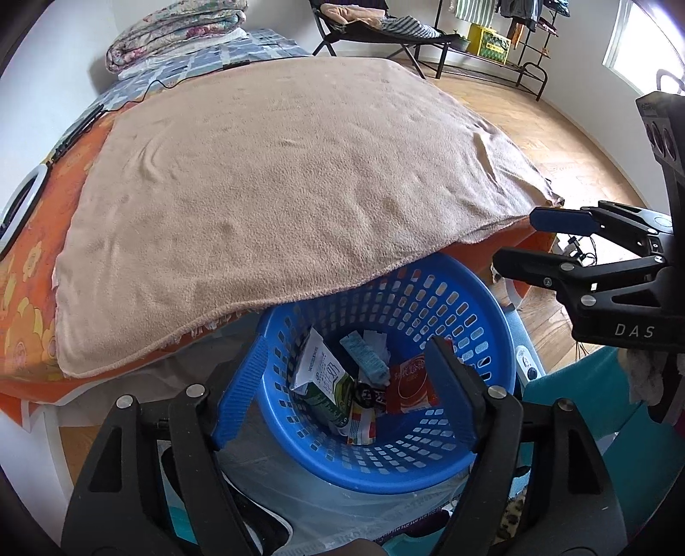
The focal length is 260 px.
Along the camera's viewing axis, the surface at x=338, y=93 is 35 cm out.
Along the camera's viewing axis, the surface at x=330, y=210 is 22 cm out.
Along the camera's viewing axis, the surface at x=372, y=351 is 41 cm out.
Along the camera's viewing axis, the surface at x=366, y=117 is 30 cm out.
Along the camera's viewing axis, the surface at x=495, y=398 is 7 cm out.
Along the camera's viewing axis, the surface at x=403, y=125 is 30 cm out.
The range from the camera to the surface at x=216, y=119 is 29 cm.
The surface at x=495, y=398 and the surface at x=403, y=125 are 33 cm apart.
